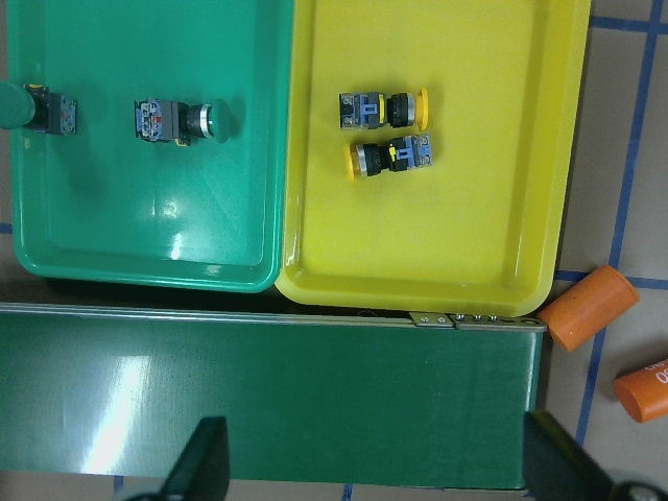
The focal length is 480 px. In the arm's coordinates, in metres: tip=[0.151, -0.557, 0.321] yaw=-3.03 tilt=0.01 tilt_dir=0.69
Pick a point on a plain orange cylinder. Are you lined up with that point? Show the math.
Plain orange cylinder: at (603, 294)
Where the gripper would land: (352, 278)
Gap right in the picture ~ 0.234 m
Gap up in the picture ~ -0.016 m
Picture right, in the arm's axes = (cos(yaw), sin(yaw)) = (cos(-3.03), sin(-3.03)) = (-0.994, -0.111)
Picture up, in the arm's axes = (-sin(yaw), cos(yaw)) = (0.111, -0.994)
Move = gap right * picture right + gap up * picture up = 0.234 * (-0.994, -0.111) + (-0.016) * (0.111, -0.994) = (-0.234, -0.010) m
Target = tip + move = (0.151, -0.557) + (-0.234, -0.010) = (-0.083, -0.567) m
Distance to move = sqrt((-0.234)**2 + (-0.010)**2) = 0.234 m
Lined up (within 0.02 m)? 0.234 >= 0.02, so no
